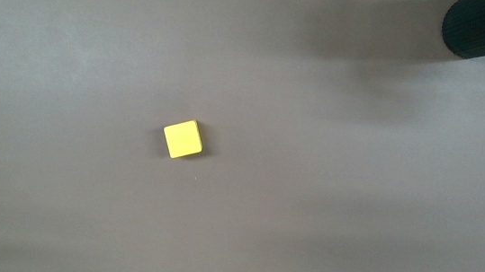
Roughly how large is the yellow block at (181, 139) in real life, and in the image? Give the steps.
Physical size ≈ 5.0 cm
Endpoints: (168, 143), (199, 135)
Size in the image = sqrt((199 - 168)^2 + (143 - 135)^2) = 32 px
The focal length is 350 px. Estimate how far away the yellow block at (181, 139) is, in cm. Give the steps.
Depth = focal length * physical size / size in the image = 350 * 5.0 / 32 = 54.7 cm
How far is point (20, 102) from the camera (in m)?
0.590
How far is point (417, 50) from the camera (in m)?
0.548
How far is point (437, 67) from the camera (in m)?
0.550
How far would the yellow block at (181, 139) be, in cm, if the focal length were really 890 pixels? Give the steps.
Depth = focal length * physical size / size in the image = 890 * 5.0 / 32 = 139.1 cm
